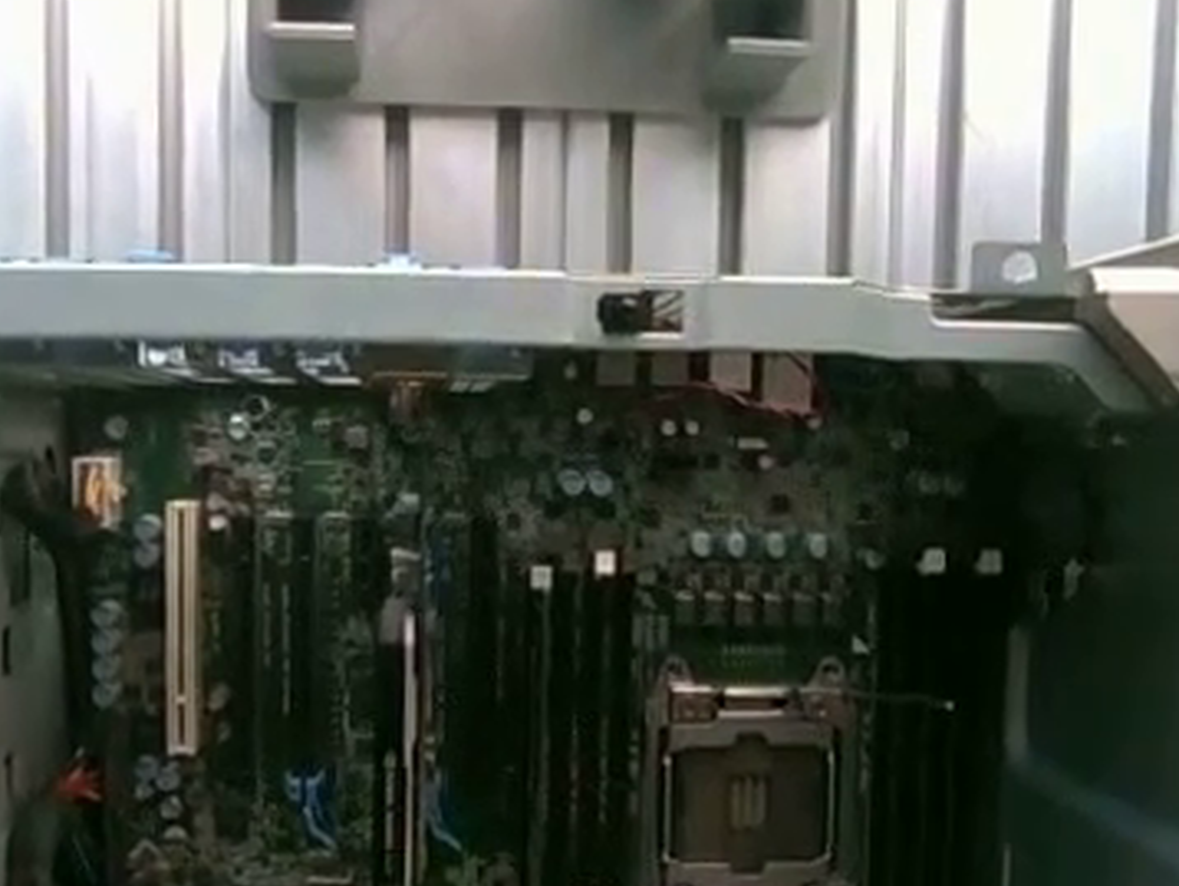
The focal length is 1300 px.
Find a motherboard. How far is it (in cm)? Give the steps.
Location: (492, 657)
Edges: (80, 707), (998, 722)
Size in the image = √((998 − 80)² + (722 − 707)²) = 918 px
Actual size ≈ 32.3 cm
Depth = focal length × actual size / size in the image = 1300 × 32.3 / 918 = 45.7 cm
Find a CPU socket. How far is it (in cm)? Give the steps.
Location: (745, 808)
Edges: (647, 793), (851, 797)
Size in the image = √((851 − 647)² + (797 − 793)²) = 204 px
Actual size ≈ 7.4 cm
Depth = focal length × actual size / size in the image = 1300 × 7.4 / 204 = 47.2 cm
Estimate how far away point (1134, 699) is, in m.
0.380
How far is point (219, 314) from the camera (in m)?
0.292
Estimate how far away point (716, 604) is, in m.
0.453
